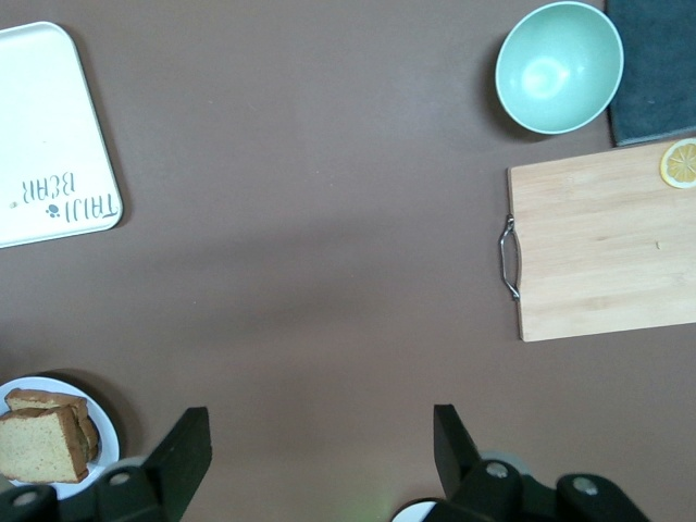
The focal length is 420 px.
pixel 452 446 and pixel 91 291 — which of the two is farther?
pixel 91 291

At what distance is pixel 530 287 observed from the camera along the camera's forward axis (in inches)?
21.80

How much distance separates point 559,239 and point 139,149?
565 millimetres

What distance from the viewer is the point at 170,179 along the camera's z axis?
56.9 cm

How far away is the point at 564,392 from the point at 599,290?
15.5 cm

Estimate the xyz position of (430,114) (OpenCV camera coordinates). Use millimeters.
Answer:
(99, -185, 524)

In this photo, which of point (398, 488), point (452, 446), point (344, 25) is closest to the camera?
point (452, 446)

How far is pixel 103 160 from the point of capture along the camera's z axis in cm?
56.8

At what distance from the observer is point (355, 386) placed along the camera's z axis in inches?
24.37

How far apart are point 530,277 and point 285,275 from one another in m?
0.329

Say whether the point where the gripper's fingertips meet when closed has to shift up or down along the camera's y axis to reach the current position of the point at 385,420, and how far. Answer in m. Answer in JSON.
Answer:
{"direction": "down", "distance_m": 0.176}

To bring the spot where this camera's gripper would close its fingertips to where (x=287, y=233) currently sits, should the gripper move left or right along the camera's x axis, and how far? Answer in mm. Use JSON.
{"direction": "left", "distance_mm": 75}

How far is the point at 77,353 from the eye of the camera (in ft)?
2.119

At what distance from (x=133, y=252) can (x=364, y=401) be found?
1.310 feet

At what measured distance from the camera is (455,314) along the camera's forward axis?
58.1 centimetres

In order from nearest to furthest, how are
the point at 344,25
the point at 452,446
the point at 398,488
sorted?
the point at 452,446
the point at 344,25
the point at 398,488

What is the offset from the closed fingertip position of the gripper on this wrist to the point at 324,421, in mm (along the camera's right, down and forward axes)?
(-29, 181, 473)

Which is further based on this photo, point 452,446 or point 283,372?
point 283,372

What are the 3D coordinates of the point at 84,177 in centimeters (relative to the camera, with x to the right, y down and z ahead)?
(-36.8, -11.7, 57.6)

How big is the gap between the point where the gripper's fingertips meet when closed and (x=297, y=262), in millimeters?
427

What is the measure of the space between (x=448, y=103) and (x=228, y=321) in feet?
1.379

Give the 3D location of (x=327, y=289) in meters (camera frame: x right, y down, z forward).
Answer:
(-0.032, 0.038, 0.588)

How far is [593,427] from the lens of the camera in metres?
0.601

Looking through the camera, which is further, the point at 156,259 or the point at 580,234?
the point at 156,259

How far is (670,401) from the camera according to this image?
582mm

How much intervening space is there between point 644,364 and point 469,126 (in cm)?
40.6

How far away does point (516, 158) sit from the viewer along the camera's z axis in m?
0.528
